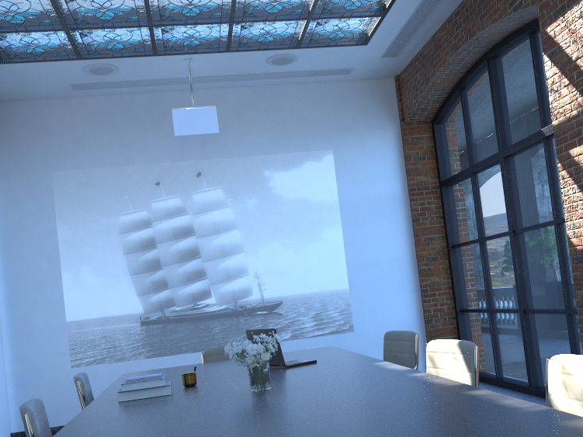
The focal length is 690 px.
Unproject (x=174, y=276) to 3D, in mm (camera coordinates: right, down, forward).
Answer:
(-1433, 716, 8452)

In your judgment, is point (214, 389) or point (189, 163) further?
point (189, 163)

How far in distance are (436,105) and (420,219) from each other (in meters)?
1.45

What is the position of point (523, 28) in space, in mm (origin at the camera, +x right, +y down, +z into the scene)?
(2169, -1772, 6475)

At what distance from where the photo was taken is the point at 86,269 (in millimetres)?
8327

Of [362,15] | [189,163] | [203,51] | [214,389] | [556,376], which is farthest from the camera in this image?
[189,163]

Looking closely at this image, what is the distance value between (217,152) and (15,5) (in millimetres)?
3173

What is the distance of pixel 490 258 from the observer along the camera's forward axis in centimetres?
779

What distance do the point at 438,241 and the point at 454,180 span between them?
2.79 feet

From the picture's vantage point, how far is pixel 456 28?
7.12 meters

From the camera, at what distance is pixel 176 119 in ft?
24.3

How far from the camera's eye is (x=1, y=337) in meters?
8.10

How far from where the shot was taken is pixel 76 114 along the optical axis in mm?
8556

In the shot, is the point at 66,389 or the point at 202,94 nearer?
the point at 66,389

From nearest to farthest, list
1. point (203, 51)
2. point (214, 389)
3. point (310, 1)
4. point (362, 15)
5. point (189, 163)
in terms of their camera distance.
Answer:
point (214, 389), point (310, 1), point (362, 15), point (203, 51), point (189, 163)

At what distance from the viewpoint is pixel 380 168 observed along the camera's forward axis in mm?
8988

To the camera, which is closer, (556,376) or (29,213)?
(556,376)

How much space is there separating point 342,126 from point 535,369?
3898 millimetres

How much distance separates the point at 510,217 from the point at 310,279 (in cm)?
270

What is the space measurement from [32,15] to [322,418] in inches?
200

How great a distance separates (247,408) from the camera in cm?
306

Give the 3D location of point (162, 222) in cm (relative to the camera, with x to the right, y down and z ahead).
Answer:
(-158, 5, 852)

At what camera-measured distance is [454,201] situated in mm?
8715
